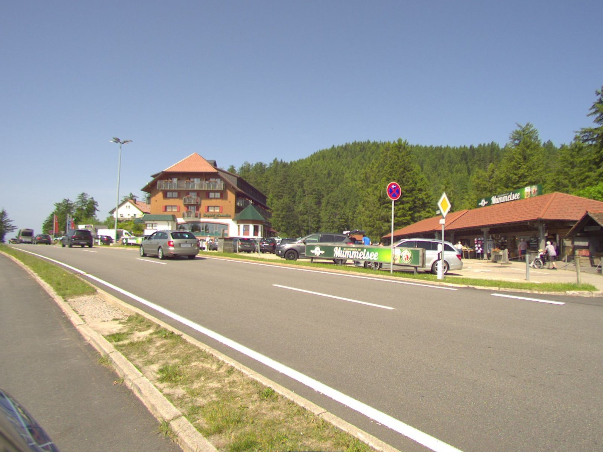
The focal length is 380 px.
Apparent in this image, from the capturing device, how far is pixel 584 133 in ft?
182

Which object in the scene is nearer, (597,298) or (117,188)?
(597,298)

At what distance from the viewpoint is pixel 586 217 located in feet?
77.7

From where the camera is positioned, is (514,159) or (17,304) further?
(514,159)

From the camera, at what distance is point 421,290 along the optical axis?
936cm

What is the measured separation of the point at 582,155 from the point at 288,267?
2945 inches

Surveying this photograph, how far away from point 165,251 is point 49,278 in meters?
7.35

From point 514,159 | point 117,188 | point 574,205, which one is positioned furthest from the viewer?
point 514,159

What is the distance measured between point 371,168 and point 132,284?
72.3 m

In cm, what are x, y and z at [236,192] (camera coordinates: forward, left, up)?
(7772, 1321, 675)

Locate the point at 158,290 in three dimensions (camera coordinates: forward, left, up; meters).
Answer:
(9.28, 3.47, -1.52)

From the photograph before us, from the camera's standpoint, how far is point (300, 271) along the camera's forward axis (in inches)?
572

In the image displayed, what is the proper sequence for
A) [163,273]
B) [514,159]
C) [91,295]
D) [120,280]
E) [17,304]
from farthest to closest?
[514,159], [163,273], [120,280], [91,295], [17,304]

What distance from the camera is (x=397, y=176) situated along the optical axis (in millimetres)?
69472

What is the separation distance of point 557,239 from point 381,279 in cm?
2295

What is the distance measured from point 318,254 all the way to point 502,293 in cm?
809

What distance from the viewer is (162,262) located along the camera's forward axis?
17856 mm

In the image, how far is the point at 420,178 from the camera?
234 ft

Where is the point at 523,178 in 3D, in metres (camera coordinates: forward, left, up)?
(63.40, -38.17, 7.88)

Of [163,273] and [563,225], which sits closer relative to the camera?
[163,273]

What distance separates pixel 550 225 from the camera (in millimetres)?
26428

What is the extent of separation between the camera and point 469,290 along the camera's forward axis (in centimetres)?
942

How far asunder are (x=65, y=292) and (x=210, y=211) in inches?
2862
